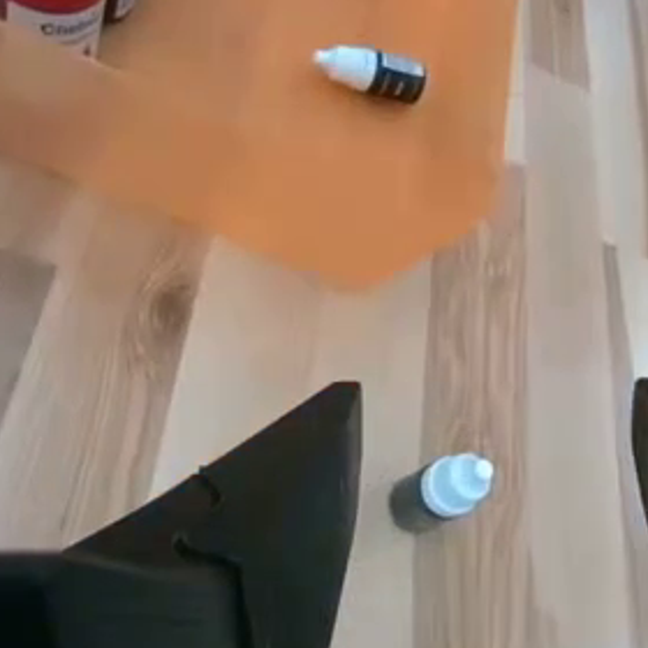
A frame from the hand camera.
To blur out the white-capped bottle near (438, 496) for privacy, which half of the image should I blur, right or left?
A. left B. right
B.
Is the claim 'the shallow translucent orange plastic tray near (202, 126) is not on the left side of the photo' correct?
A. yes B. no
B.
